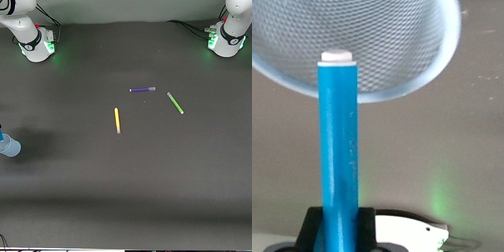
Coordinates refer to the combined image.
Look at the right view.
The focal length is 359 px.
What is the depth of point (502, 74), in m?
0.282
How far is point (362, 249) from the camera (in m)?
0.125
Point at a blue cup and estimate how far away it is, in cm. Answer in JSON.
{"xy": [336, 14], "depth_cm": 18.6}
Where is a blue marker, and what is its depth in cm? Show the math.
Position in the image: (338, 162)
Edges: (321, 189), (358, 188)
Apparent size = √((358 − 321)² + (189 − 188)²) = 37 px
Physical size ≈ 1.5 cm
Depth = focal length × physical size / apparent size = 359 × 1.5 / 37 = 14.6 cm
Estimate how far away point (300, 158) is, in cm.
47.2
